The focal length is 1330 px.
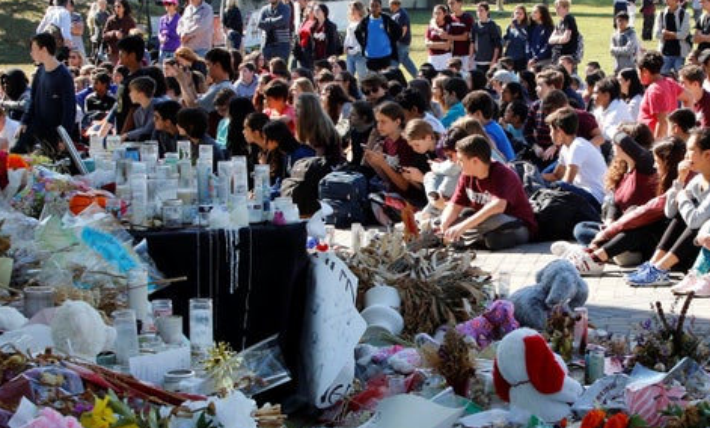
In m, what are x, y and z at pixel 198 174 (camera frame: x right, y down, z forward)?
(-0.82, -0.21, 6.92)

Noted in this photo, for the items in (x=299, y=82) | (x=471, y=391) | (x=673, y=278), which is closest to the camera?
(x=471, y=391)

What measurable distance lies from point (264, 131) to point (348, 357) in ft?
14.6

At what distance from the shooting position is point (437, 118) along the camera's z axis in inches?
509

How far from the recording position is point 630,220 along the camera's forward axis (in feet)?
31.3

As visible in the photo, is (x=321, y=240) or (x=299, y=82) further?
(x=299, y=82)

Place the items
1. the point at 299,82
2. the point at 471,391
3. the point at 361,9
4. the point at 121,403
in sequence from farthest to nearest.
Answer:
the point at 361,9, the point at 299,82, the point at 471,391, the point at 121,403

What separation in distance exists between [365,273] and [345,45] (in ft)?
36.1

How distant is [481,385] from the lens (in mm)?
6263

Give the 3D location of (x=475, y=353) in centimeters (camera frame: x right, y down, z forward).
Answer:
(60, 69, 664)

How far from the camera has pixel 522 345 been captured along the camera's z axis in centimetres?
586

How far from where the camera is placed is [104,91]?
13658 millimetres

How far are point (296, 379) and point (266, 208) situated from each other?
89 cm

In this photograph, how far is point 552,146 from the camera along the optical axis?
1241 centimetres

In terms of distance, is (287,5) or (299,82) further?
(287,5)

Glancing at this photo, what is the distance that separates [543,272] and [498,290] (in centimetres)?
50

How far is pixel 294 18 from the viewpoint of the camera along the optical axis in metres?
23.5

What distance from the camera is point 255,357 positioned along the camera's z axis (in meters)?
5.11

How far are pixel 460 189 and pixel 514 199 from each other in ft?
1.37

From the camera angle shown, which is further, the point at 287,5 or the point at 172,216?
the point at 287,5

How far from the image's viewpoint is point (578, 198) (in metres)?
10.6

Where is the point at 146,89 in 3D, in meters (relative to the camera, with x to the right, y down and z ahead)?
(-1.71, -1.03, 10.97)

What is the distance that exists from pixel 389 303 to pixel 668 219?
3097mm
